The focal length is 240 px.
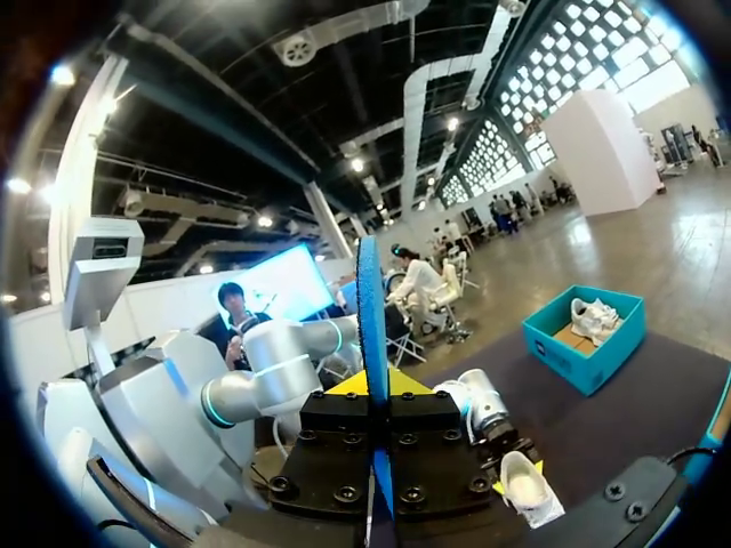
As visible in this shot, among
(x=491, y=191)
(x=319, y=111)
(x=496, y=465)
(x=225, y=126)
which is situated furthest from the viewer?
(x=491, y=191)

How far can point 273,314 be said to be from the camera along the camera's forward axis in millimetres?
2014

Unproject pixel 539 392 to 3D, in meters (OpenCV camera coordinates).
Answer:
(0.478, 0.338, 0.556)

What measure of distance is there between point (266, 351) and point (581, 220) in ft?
20.856

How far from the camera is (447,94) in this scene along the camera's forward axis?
4712mm

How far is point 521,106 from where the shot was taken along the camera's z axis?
4552 millimetres

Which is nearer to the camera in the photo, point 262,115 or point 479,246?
point 262,115

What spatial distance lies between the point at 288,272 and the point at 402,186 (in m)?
5.934

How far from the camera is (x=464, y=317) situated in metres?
3.471

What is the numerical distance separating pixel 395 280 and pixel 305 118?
152.39 inches

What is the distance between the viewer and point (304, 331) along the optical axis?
483 millimetres

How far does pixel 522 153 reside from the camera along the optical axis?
18.552ft

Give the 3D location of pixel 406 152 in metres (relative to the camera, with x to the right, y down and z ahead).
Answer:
(0.710, -3.731, 6.281)

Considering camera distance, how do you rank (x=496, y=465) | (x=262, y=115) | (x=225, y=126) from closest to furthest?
(x=496, y=465) → (x=225, y=126) → (x=262, y=115)

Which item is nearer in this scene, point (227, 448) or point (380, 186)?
point (227, 448)

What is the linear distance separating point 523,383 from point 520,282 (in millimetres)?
3309

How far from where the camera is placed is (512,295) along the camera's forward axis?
3216 millimetres

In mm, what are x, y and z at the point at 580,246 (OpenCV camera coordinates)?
(3446, -600, 3082)

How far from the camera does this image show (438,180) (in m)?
7.182

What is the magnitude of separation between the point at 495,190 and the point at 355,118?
185.18 inches

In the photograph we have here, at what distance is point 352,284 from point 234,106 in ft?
12.291

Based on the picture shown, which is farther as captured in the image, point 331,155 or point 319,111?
point 331,155

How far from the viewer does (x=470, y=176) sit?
23.405 feet
